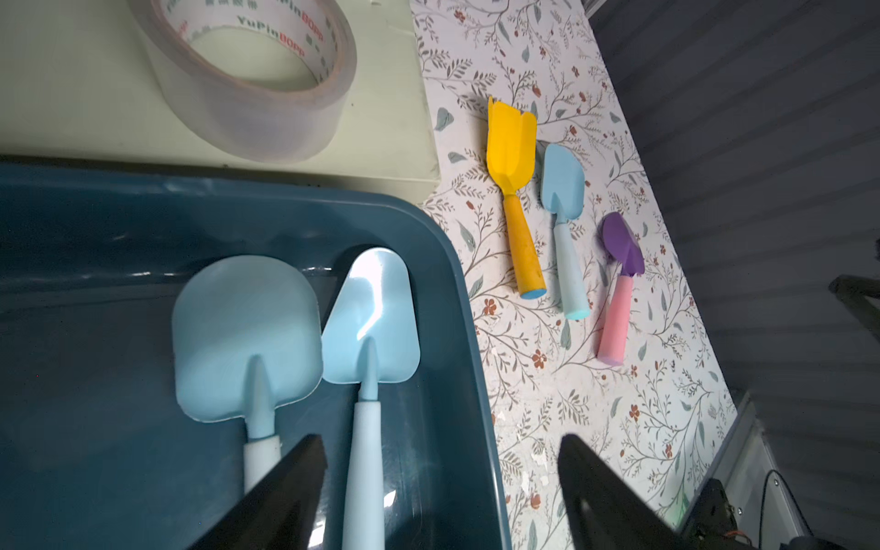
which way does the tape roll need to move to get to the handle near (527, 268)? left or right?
right

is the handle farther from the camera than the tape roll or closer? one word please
farther

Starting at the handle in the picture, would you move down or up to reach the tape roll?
up

